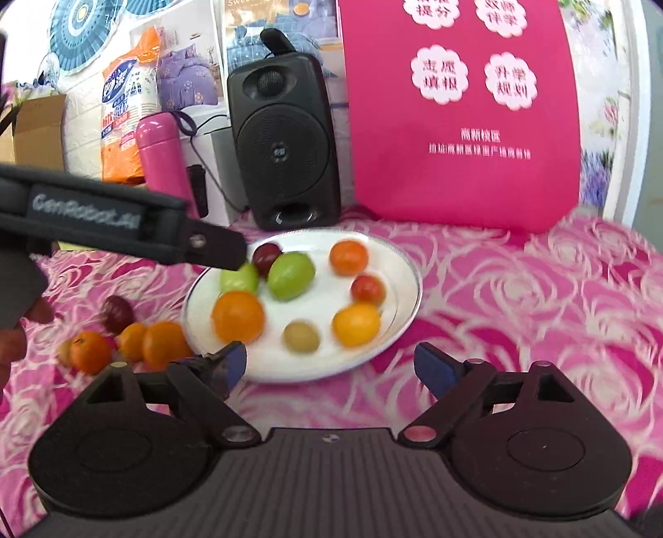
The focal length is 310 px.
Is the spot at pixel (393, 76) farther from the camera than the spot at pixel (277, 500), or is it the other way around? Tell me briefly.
The spot at pixel (393, 76) sits farther back.
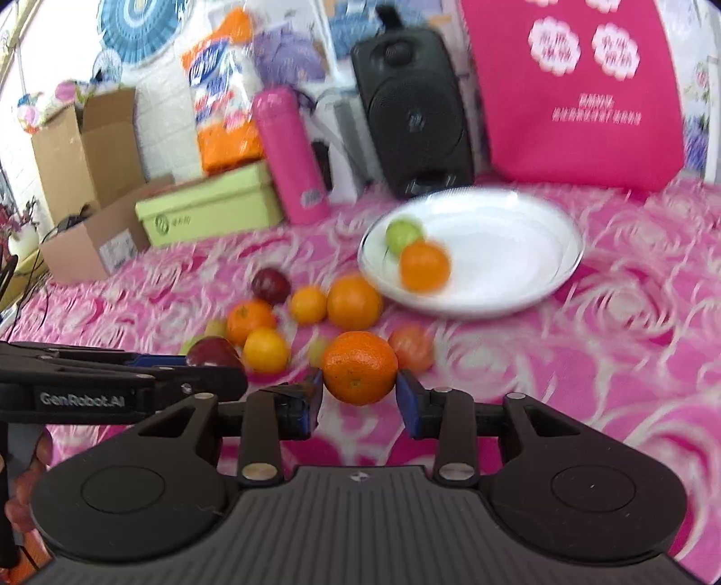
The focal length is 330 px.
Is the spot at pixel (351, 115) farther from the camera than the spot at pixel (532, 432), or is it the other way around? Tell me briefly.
The spot at pixel (351, 115) sits farther back.
